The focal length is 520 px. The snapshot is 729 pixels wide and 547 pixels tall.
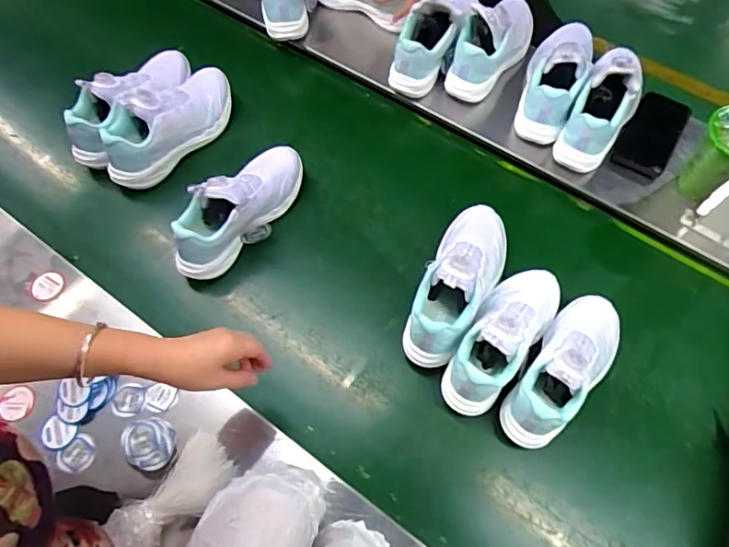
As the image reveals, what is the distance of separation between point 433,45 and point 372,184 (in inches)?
10.20

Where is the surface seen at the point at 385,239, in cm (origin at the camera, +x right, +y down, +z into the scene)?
(3.3, -5.3, 82.0)

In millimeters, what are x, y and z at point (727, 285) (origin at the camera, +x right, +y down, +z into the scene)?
(537, 17, 771)

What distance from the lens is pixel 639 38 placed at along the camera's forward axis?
2.111 metres

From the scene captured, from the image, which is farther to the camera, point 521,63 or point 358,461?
point 521,63

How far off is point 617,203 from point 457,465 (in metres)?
0.473

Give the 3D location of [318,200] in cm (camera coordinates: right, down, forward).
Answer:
(-7.6, -12.0, 85.6)

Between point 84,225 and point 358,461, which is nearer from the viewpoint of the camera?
point 358,461

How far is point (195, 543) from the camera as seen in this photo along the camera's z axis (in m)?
0.499

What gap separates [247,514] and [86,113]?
2.335ft

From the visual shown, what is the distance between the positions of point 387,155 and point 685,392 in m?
0.565

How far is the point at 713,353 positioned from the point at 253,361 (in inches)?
24.92

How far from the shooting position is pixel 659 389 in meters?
0.717

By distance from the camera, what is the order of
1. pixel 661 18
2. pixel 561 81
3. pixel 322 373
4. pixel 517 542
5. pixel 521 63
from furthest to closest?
pixel 661 18 > pixel 521 63 > pixel 561 81 > pixel 322 373 > pixel 517 542

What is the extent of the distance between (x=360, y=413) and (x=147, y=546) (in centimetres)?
29.4

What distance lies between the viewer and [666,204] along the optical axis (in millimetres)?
834

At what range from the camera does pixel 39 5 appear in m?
1.261

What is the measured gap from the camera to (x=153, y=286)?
88.2 centimetres

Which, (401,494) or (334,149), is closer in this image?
(401,494)

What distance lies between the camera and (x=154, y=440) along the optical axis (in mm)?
659

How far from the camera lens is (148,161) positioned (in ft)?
2.753

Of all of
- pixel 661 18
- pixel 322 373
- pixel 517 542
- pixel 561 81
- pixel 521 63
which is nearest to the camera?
pixel 517 542

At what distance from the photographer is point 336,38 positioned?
1.016m
